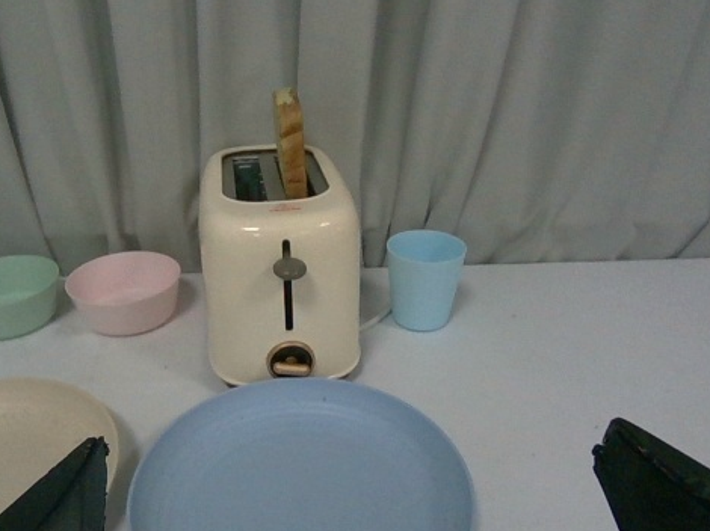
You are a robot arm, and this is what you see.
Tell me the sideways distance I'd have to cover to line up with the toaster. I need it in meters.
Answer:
0.008 m left
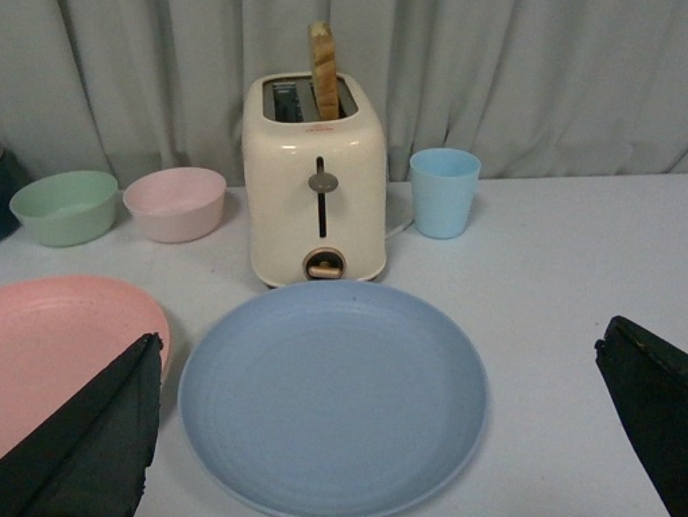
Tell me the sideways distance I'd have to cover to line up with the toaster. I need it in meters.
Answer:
0.008 m left
